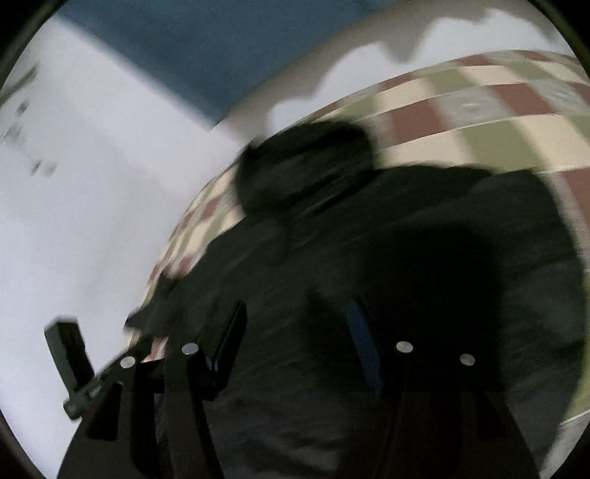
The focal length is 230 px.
[request] How far is the point at (116, 167) away from the point at (371, 118) in millimeters? Number only.
[reply] 1158
[request] How far is the point at (384, 79) away from the point at (227, 65) in millimeters? Number only.
[reply] 403
[request] How far is the point at (365, 149) away from the point at (275, 85) in millimeters? Number only.
[reply] 491
[request] Depth estimate for the point at (177, 189), please. [millimeters] Number only.
[reply] 1038
[request] Tell me how far into the scene the point at (384, 79) sits, measured from the camera. [millimeters] Number only.
[reply] 440
